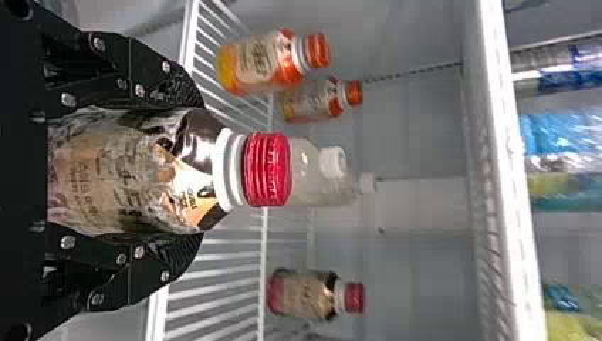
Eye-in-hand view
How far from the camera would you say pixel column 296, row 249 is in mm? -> 543 mm
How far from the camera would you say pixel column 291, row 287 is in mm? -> 405 mm
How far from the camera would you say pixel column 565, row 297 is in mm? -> 292 mm
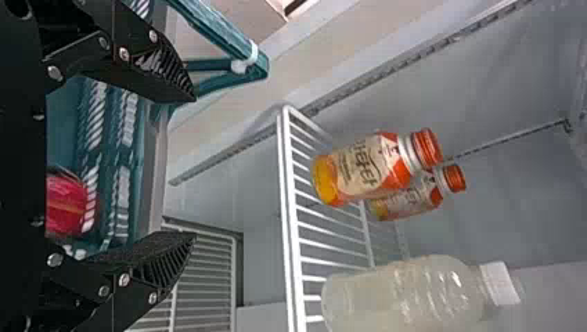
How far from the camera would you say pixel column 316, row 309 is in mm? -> 275 mm
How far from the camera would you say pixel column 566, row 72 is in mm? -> 351 mm
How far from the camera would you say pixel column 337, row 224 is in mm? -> 374 mm
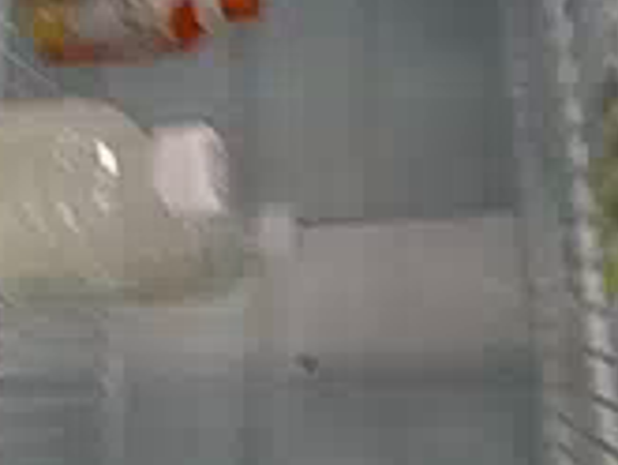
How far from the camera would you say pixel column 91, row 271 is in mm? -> 281 mm
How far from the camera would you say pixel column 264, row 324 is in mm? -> 548 mm
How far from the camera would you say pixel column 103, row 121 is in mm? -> 269 mm
